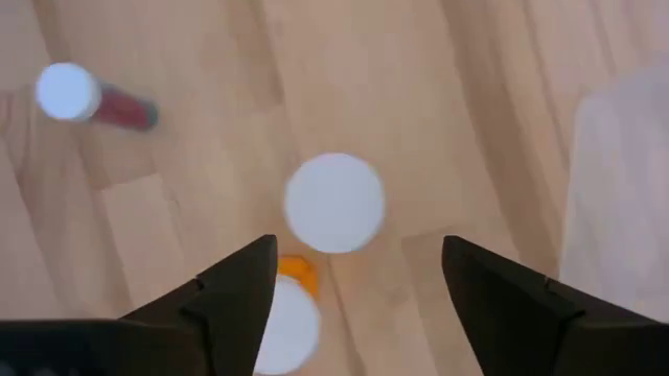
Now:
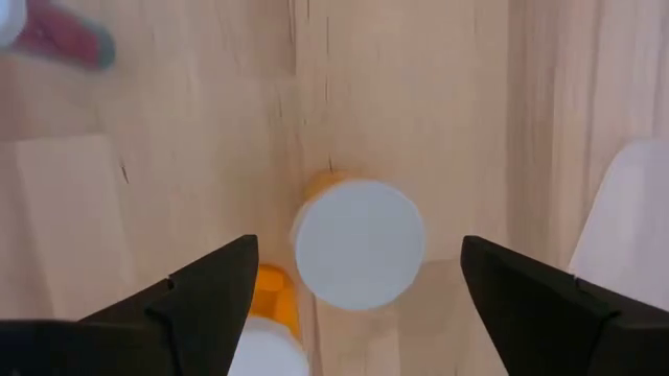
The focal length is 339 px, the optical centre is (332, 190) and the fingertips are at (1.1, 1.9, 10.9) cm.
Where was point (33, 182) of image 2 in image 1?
[114, 217]
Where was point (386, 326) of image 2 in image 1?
[404, 294]
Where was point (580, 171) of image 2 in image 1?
[550, 127]
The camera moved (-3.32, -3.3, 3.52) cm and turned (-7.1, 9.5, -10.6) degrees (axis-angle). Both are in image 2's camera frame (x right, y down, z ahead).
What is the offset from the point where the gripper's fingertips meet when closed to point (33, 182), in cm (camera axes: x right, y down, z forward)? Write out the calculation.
In image 1: (114, 217)
Lens distortion: small
With the camera's turn undone = (114, 217) rotated by (7.1, -9.5, 10.6) degrees = (25, 124)
Parallax in y = 124 - 182 = -58 px
Pixels from centre = 124 - 190 = -66 px
Depth = (focal length * move down - pixels from centre * move ahead) / parallax = (339 * (-3.3) - (-66) * 3.52) / (-58) = (-1118.7 - (-232.32)) / (-58) = -886.38 / (-58) = 15.3 cm
Right of the camera = (x - centre x) * depth / focal length = (33 - 332) * 15.3 / 339 = -13.5 cm
Down from the camera = (y - centre y) * depth / focal length = (182 - 190) * 15.3 / 339 = -0.4 cm
Offset = (right, down, depth) - fingertips = (-13.5, -0.4, 15.3) - (1.1, 1.9, 10.9) = (-14.6, -2.3, 4.4) cm
Is that point where the fingertips would close? no
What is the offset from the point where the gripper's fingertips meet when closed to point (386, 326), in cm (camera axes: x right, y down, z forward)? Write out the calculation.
In image 1: (404, 294)
Lens distortion: small
With the camera's turn undone = (404, 294) rotated by (7.1, -9.5, 10.6) degrees = (330, 254)
Parallax in y = 254 - 326 = -72 px
Pixels from centre = 254 - 190 = 64 px
Depth = (focal length * move down - pixels from centre * move ahead) / parallax = (339 * (-3.3) - 64 * 3.52) / (-72) = (-1118.7 - 225.28) / (-72) = -1343.98 / (-72) = 18.7 cm
Right of the camera = (x - centre x) * depth / focal length = (386 - 332) * 18.7 / 339 = 3.0 cm
Down from the camera = (y - centre y) * depth / focal length = (326 - 190) * 18.7 / 339 = 7.5 cm
Offset = (right, down, depth) - fingertips = (3.0, 7.5, 18.7) - (1.1, 1.9, 10.9) = (1.9, 5.6, 7.8) cm
Is that point where the fingertips would close? no
